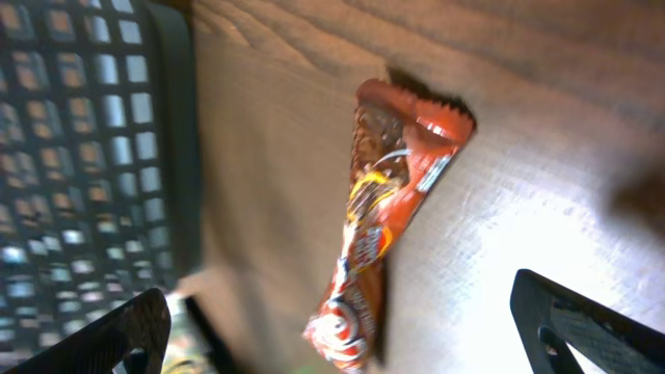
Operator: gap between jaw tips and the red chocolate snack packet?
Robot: 7.8cm
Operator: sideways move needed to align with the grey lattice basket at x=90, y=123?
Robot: 18.5cm to the left
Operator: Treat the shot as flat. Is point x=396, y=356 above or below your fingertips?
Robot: below
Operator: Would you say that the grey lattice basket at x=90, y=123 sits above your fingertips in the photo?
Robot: yes
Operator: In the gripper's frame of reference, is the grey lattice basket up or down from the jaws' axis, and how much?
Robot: 0.8cm up
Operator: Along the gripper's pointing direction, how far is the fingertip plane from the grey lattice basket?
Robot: 18.2cm
